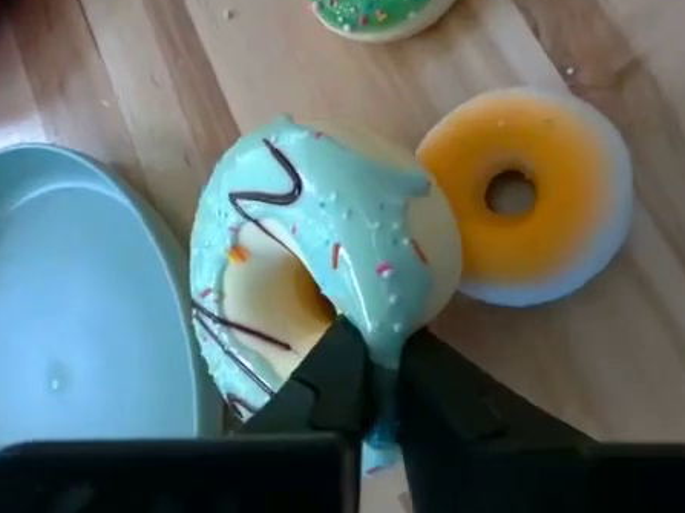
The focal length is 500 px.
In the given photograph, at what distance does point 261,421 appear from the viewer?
6.2 centimetres

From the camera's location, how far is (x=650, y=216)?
0.109 metres

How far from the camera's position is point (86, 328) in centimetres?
19.1

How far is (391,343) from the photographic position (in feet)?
0.288

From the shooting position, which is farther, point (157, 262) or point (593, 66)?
point (157, 262)

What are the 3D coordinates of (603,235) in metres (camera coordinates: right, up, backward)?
(0.052, 0.004, -0.098)

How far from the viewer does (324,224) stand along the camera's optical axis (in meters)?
0.093

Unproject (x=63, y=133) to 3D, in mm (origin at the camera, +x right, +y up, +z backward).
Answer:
(-116, 51, -204)

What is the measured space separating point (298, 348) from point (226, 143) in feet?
0.275

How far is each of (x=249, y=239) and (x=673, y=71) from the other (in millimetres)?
100

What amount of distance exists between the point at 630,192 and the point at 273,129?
0.073 m

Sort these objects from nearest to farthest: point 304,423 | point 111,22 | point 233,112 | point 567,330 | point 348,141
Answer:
point 304,423, point 348,141, point 567,330, point 233,112, point 111,22

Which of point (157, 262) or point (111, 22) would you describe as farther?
point (111, 22)

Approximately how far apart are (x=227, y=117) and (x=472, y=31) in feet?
0.267

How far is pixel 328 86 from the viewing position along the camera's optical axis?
147 millimetres

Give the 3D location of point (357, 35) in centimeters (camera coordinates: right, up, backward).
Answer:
(0.4, 5.8, -13.0)

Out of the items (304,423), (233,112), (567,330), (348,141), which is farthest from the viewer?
(233,112)

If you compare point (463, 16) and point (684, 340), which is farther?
point (463, 16)

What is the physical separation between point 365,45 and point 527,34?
44 millimetres

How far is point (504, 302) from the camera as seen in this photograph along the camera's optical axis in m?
0.107

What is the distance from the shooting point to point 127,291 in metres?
0.180

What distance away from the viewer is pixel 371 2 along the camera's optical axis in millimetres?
124

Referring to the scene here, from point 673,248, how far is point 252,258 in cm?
9.2
